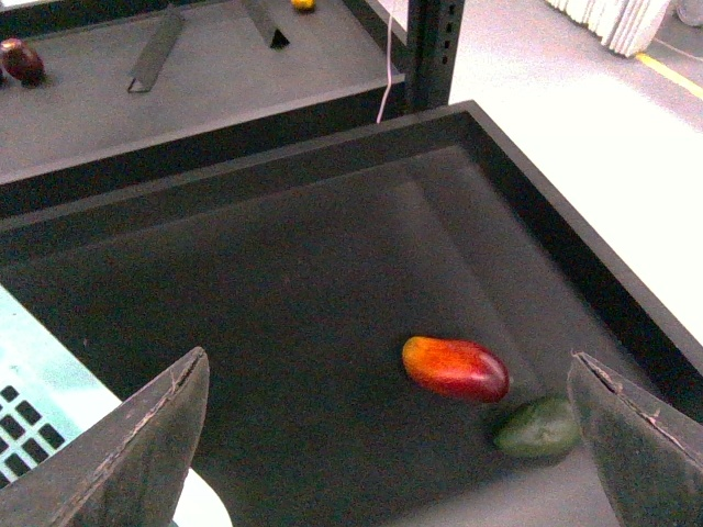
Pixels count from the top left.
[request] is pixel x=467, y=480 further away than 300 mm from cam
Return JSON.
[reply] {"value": true}
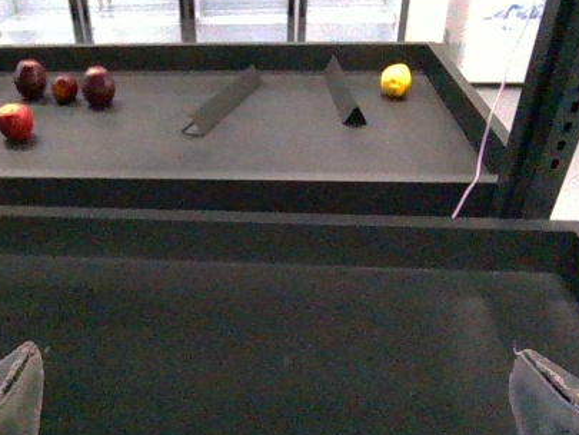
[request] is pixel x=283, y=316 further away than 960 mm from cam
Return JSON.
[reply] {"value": false}
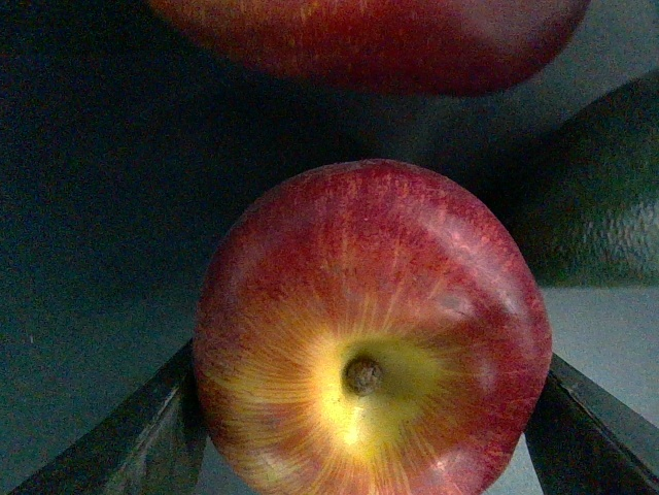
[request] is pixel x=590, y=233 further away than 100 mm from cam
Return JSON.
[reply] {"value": false}
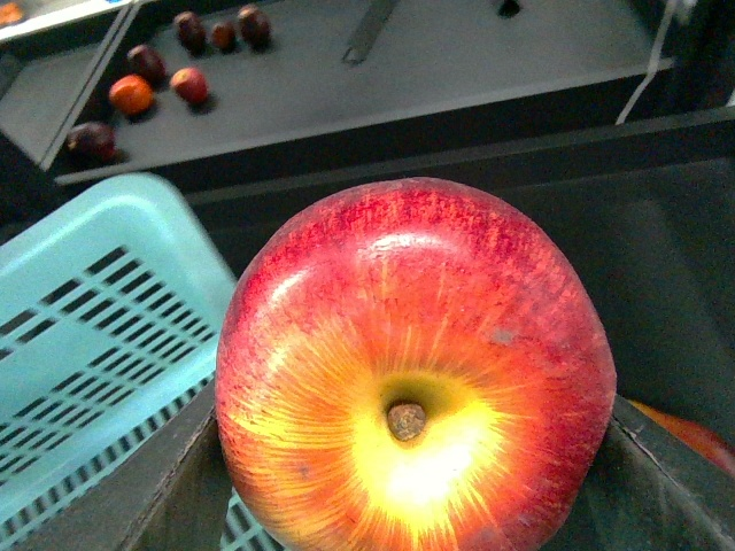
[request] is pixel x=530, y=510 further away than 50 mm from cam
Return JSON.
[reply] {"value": true}
